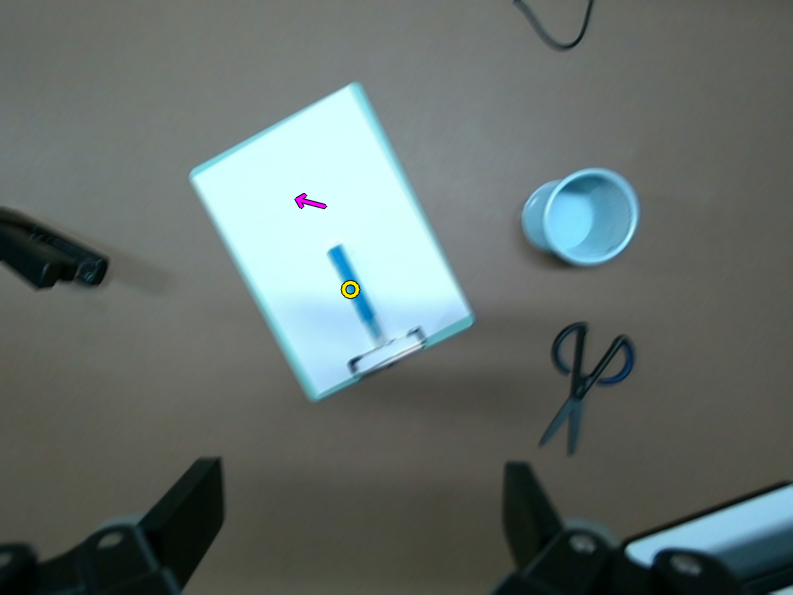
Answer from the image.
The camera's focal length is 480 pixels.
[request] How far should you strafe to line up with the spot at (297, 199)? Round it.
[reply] Left: 4 inches.
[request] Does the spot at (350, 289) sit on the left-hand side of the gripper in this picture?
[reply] Yes.
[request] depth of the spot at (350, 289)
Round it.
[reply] 22 inches.
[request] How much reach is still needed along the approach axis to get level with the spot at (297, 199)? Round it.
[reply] 16 inches.
